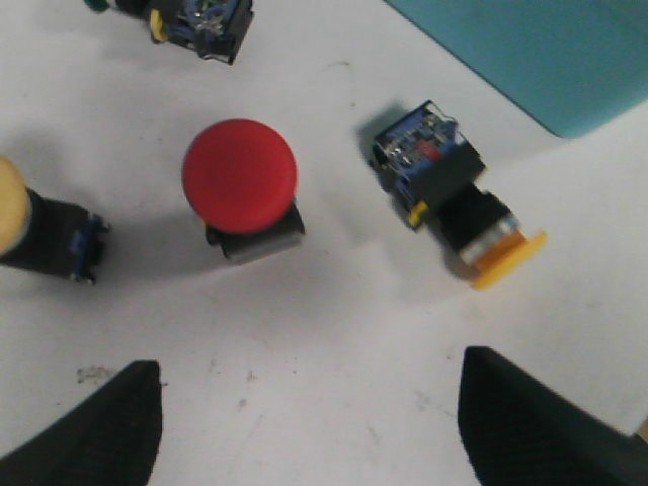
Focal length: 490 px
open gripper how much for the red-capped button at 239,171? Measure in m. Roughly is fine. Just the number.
0.04

